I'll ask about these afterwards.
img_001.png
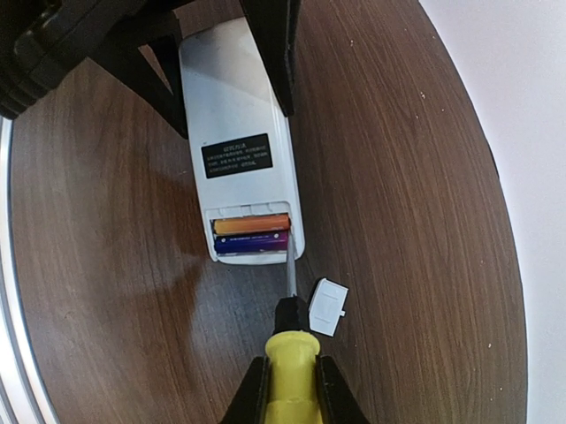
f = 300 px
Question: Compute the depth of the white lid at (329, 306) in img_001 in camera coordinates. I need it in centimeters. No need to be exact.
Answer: 27

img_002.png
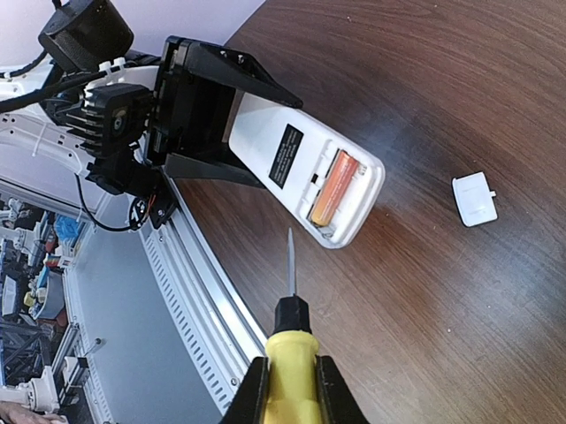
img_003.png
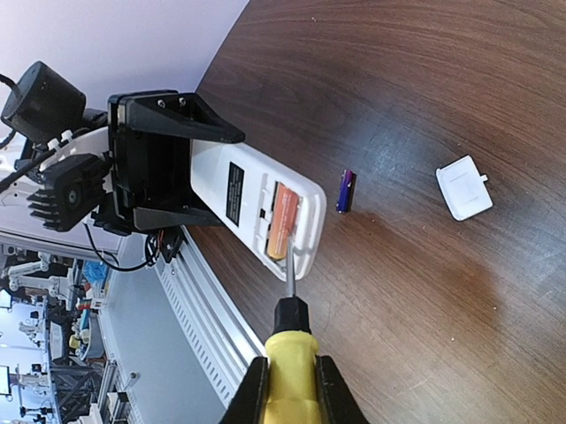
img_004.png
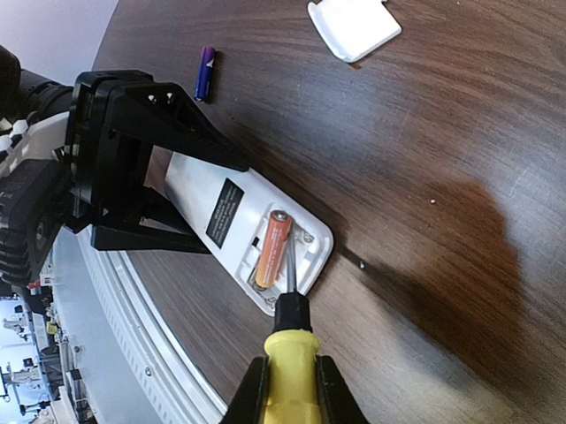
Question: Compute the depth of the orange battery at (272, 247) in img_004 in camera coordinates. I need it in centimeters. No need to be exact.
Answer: 14

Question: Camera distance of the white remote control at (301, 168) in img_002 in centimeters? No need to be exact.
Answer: 17

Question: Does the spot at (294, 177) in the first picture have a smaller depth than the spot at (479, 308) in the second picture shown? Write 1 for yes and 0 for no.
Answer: 1

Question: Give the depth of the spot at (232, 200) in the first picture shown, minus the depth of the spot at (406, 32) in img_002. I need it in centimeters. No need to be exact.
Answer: -19

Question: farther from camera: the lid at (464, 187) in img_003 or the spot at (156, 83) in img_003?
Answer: spot at (156, 83) in img_003

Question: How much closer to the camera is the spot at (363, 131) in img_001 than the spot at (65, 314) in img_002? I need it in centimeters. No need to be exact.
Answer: 115

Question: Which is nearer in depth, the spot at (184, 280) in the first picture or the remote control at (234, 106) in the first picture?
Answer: remote control at (234, 106) in the first picture

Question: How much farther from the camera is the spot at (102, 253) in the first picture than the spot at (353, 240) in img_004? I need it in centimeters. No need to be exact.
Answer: 7

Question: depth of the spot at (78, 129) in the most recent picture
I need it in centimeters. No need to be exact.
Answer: 13

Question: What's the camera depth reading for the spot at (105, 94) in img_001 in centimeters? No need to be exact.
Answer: 23

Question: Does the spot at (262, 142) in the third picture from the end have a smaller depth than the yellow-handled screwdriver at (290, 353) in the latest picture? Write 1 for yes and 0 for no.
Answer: 0

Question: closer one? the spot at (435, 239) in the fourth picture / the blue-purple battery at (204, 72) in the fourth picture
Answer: spot at (435, 239) in the fourth picture

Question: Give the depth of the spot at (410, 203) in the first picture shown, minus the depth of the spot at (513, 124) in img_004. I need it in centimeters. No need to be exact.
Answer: 26

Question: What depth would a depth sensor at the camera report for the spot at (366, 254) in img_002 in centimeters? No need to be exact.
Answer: 30

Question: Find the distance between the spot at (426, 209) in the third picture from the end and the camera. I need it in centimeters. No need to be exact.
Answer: 27

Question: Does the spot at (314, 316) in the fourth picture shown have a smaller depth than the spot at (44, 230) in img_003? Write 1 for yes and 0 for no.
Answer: 1

